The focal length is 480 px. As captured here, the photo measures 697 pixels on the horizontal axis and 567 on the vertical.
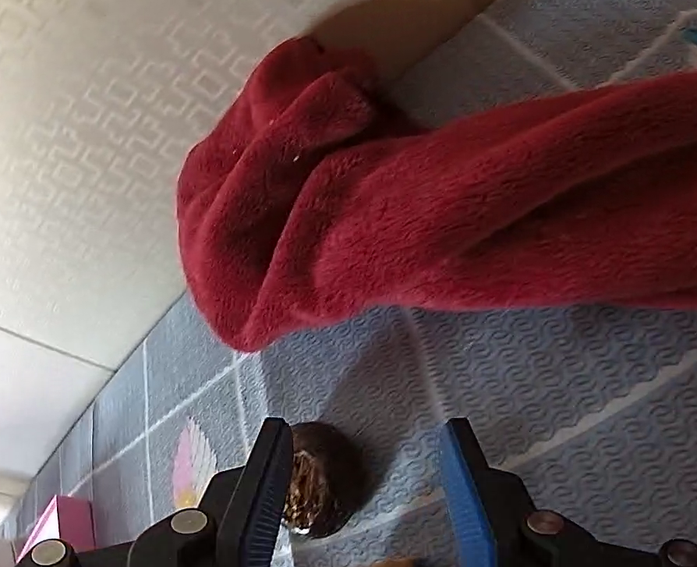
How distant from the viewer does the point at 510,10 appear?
216mm

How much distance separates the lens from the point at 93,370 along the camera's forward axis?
391 mm

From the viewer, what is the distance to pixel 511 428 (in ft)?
0.463

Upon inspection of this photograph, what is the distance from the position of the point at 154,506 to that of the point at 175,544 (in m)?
0.242

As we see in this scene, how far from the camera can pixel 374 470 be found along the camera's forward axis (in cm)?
17.0

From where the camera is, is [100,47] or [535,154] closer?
[535,154]

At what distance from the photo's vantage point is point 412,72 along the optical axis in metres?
0.250

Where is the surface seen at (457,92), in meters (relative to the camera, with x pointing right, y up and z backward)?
(0.053, 0.094, -0.219)

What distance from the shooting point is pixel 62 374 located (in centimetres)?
38.5

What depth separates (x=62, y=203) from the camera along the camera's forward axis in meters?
0.266

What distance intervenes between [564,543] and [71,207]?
311 mm

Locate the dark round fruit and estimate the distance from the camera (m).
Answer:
(323, 492), 0.173 m

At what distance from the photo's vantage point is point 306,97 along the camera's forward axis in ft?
0.656

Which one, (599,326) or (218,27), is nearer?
(599,326)

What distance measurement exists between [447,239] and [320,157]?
0.089 meters

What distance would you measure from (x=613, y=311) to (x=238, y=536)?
12.2cm

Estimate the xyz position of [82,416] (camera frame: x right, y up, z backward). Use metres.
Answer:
(-0.280, -0.136, -0.434)
